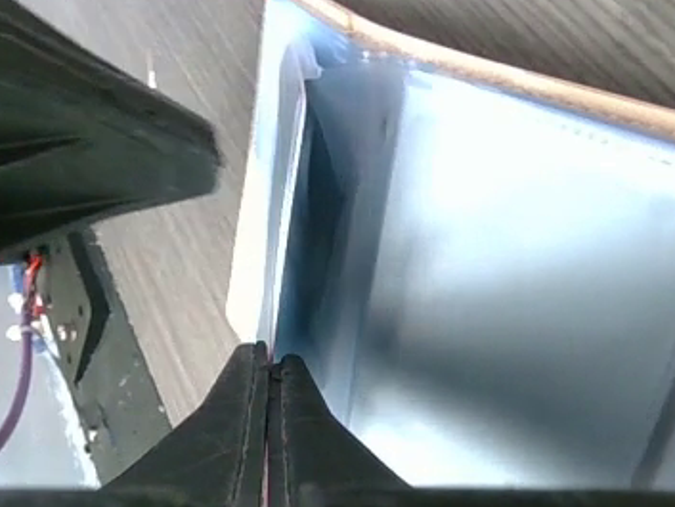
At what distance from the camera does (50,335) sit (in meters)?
0.407

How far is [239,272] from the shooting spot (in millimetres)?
229

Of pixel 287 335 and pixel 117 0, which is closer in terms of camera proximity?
pixel 287 335

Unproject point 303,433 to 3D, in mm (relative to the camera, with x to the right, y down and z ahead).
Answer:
(-5, 24, 98)

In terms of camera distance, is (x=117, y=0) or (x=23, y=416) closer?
(x=117, y=0)

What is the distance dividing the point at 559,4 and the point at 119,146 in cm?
10.5

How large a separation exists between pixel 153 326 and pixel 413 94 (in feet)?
0.620

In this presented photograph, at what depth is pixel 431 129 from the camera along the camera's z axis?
139mm

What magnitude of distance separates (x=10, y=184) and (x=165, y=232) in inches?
4.08

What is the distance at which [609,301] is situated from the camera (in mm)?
114

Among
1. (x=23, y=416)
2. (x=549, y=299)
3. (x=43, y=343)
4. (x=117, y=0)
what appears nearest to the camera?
(x=549, y=299)

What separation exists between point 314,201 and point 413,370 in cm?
3.9

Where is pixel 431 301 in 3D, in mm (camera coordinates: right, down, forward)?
(17, 9, 140)

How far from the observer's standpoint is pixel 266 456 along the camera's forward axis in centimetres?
9.2

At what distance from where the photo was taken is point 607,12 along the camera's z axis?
124 millimetres

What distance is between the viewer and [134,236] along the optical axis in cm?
30.7

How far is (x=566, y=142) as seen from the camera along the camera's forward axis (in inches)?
4.62

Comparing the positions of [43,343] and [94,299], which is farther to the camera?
[43,343]

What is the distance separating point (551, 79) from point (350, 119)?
41 mm

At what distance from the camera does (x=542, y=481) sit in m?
0.126

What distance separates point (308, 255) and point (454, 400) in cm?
4.2

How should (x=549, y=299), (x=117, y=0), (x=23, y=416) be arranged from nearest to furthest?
(x=549, y=299) < (x=117, y=0) < (x=23, y=416)

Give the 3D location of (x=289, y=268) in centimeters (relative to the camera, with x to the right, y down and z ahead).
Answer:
(-1.0, 0.3, 15.3)
